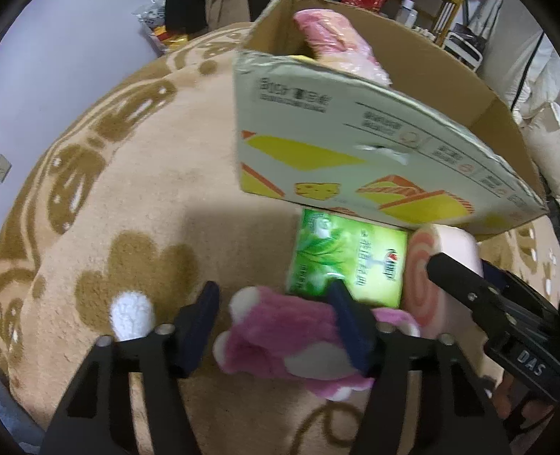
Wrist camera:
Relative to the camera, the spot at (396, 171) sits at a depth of 10.1 cm.
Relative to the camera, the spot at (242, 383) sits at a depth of 11.4 cm.
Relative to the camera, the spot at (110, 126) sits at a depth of 17.1 cm.
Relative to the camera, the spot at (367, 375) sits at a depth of 6.2 cm.
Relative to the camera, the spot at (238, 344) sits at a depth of 9.6 cm.
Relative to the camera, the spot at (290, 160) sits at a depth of 11.3 cm.
